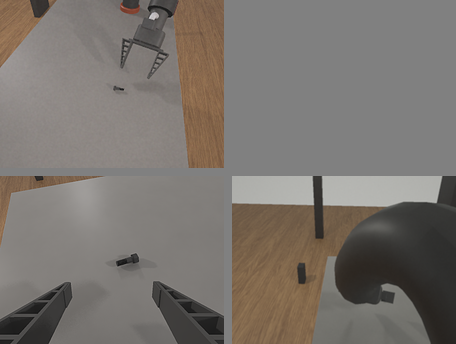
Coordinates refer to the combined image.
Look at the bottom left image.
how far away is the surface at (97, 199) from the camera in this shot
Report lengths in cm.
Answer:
The distance from the camera to the surface at (97, 199) is 26.3 cm.
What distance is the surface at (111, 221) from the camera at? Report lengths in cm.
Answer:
The camera sees the surface at (111, 221) at a depth of 22.4 cm.
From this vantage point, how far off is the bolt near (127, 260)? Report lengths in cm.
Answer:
Relative to the camera, the bolt near (127, 260) sits at a depth of 16.8 cm.
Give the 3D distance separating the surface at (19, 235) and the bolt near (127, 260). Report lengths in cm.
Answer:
The Euclidean distance from the surface at (19, 235) to the bolt near (127, 260) measures 18.6 cm.
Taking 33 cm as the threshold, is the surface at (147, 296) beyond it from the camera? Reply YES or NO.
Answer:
NO
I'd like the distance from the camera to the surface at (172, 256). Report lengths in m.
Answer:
Measured from the camera, the surface at (172, 256) is 0.183 m away.
